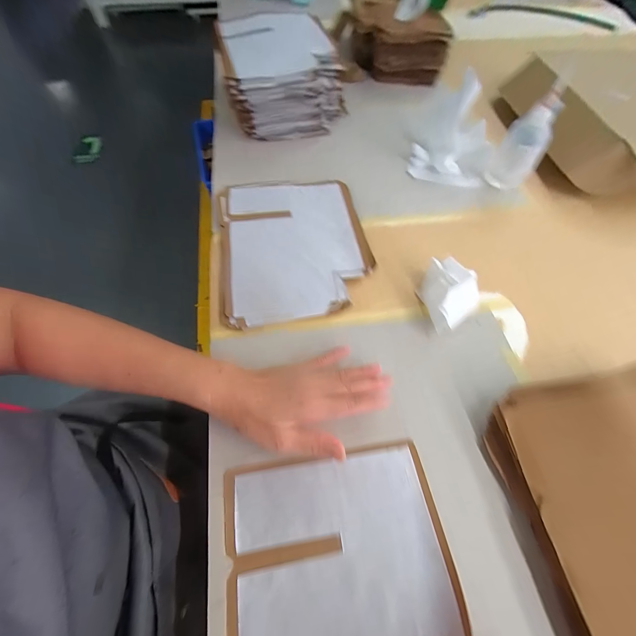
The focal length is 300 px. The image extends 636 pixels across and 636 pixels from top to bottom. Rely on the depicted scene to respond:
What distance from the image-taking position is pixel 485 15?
2.831ft

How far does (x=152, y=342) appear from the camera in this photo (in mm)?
307

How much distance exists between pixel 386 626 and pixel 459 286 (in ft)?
1.11

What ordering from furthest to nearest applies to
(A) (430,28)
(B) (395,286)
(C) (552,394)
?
(A) (430,28), (B) (395,286), (C) (552,394)

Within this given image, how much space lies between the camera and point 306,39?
54.2 cm

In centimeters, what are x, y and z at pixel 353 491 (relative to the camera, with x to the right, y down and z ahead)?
(3.4, 16.7, 29.3)

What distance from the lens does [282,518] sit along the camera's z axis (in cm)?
27.9

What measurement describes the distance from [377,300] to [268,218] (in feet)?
0.67

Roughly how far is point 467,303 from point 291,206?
0.29 m

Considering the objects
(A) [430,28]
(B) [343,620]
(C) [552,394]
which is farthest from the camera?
(A) [430,28]

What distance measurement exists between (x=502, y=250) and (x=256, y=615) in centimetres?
53.3

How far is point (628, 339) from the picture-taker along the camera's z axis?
441 millimetres

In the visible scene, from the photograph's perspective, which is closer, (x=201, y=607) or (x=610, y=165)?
(x=201, y=607)

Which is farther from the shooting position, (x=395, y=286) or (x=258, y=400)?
(x=395, y=286)

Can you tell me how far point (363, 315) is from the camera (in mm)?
396

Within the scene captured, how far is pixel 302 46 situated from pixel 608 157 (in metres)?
0.55

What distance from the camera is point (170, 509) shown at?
0.32 metres

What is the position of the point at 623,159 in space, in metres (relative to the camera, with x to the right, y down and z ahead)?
(0.483, -0.250, 0.480)

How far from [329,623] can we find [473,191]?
23.60 inches

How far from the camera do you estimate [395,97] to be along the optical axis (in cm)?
65.2

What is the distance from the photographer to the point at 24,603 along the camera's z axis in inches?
6.69

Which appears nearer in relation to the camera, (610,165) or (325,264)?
(325,264)

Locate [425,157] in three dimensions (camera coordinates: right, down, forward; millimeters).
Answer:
(199, -297, 562)
